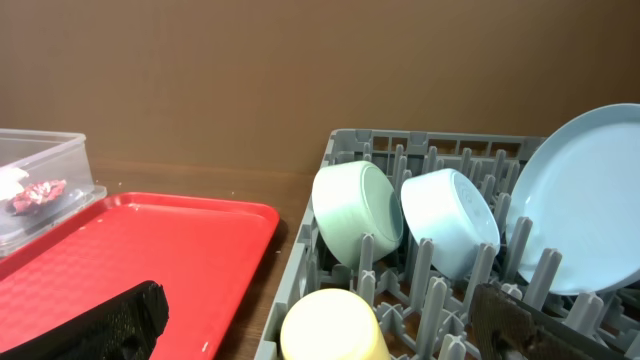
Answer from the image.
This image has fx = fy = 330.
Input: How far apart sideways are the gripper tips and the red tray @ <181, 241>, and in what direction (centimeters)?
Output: Approximately 18.5 centimeters left.
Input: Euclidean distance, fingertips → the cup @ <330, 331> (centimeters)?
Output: It measures 10.3 centimeters.
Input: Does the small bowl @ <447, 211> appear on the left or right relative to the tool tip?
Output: Right.
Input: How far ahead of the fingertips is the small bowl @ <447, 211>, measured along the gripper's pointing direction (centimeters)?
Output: Estimated 19.0 centimeters.
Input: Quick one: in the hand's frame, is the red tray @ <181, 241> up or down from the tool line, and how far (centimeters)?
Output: Shift 18.8 centimeters down.
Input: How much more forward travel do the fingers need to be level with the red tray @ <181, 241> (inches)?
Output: 11.4 inches in the pointing direction.
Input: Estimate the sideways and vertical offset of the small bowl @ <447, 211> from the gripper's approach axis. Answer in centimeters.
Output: Go 12.0 centimeters right and 8.1 centimeters down.
